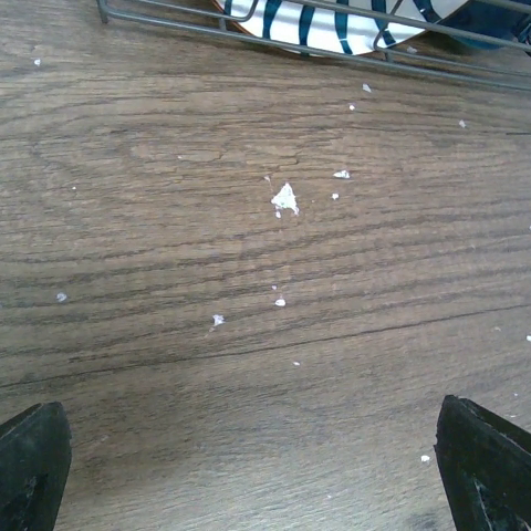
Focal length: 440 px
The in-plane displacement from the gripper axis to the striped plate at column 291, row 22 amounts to 0.02 metres to the right and 0.10 metres up.
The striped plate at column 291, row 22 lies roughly 0.24 metres from the fingertips.
